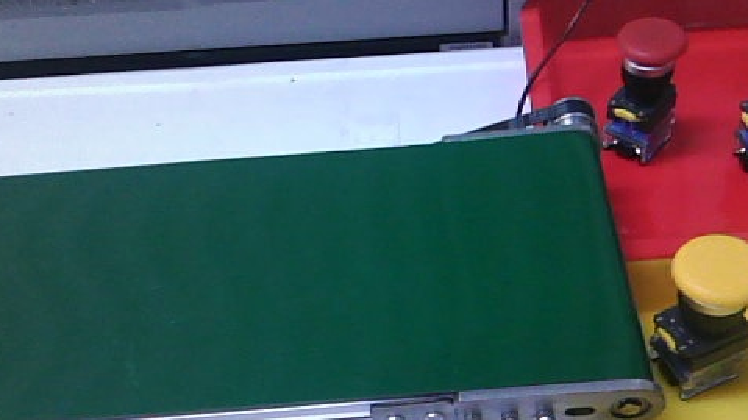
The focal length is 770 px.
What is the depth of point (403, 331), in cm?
31.5
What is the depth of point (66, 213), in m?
0.37
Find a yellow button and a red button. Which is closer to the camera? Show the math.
Yellow button: pixel (719, 269), depth ≈ 31.4 cm
Red button: pixel (653, 41), depth ≈ 41.2 cm
Depths: 31.4 < 41.2
Answer: yellow button
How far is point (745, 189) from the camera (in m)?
0.45
